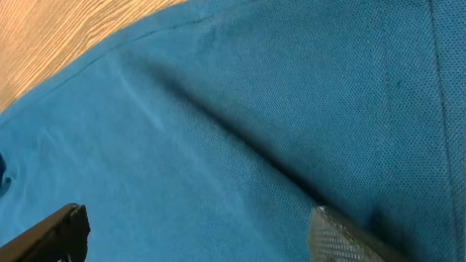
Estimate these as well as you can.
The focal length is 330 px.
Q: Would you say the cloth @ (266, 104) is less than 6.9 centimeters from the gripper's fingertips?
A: No.
